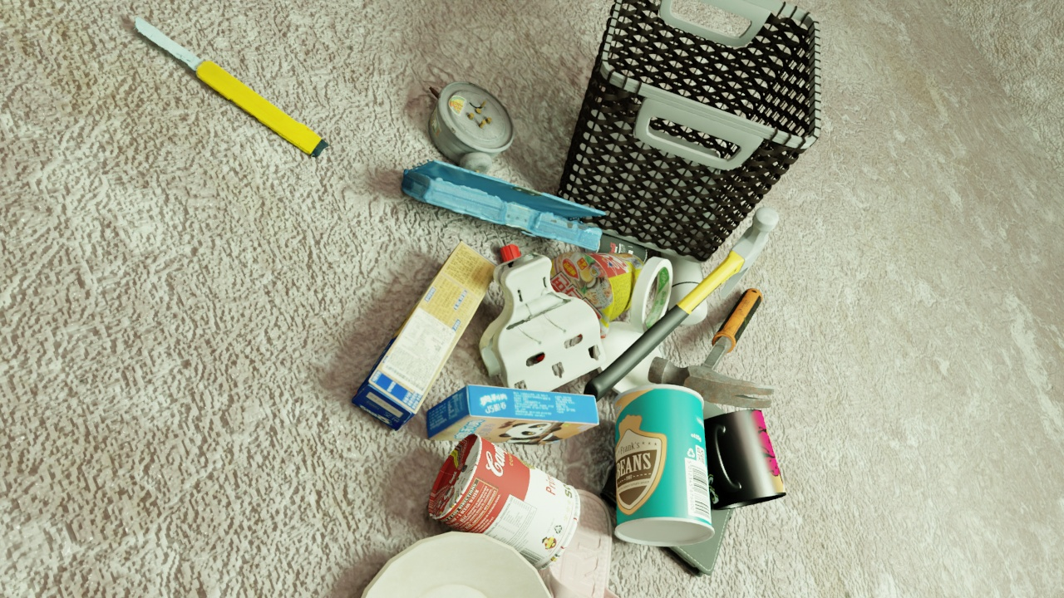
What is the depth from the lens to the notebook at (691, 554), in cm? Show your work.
Edge pixels: (704, 402), (700, 575)
Actual span across the view ~ 20.7 cm
Apparent span = sqrt((704 - 700)**2 + (575 - 402)**2) = 173 px
Focal length ~ 760 px
Distance from the camera = focal length * actual span / apparent span = 760 * 20.7 / 173 = 90.9 cm
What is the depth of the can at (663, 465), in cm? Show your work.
Edge pixels: (662, 384), (664, 546)
Actual span across the view ~ 17.2 cm
Apparent span = sqrt((664 - 662)**2 + (546 - 384)**2) = 162 px
Distance from the camera = focal length * actual span / apparent span = 760 * 17.2 / 162 = 80.7 cm
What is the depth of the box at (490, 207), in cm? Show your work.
Edge pixels: (404, 173), (602, 233)
Actual span across the view ~ 23.9 cm
Apparent span = sqrt((602 - 404)**2 + (233 - 173)**2) = 207 px
Distance from the camera = focal length * actual span / apparent span = 760 * 23.9 / 207 = 87.7 cm
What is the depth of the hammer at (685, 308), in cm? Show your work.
Edge pixels: (778, 214), (596, 399)
Actual span across the view ~ 30.8 cm
Apparent span = sqrt((778 - 596)**2 + (399 - 214)**2) = 260 px
Distance from the camera = focal length * actual span / apparent span = 760 * 30.8 / 260 = 90.0 cm
